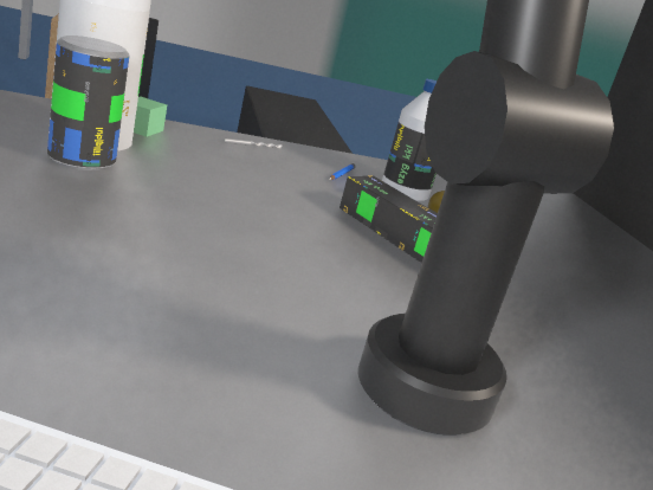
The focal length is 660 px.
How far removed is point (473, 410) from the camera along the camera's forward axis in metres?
0.417

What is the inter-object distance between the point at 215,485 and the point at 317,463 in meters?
0.069

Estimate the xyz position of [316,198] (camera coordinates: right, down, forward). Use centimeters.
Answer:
(-1.1, -5.5, 77.1)

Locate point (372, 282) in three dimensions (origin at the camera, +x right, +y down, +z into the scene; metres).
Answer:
(0.042, 0.034, 0.603)

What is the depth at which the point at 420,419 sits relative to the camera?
417 mm

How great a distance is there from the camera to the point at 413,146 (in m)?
0.822

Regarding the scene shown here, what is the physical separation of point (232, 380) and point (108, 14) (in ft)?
1.440

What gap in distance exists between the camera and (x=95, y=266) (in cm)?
51.8

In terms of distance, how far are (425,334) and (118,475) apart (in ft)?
0.647

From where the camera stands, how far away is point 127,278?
51.3 centimetres

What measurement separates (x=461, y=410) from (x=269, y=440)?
0.398 feet

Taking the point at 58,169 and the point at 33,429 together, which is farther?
the point at 58,169

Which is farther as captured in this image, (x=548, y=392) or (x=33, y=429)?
(x=548, y=392)

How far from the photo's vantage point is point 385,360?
427 millimetres

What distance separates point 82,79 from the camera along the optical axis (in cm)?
64.1

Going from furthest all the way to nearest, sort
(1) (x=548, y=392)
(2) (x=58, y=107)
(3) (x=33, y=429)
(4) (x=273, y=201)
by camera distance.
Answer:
(4) (x=273, y=201), (2) (x=58, y=107), (1) (x=548, y=392), (3) (x=33, y=429)

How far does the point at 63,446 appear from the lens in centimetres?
32.8
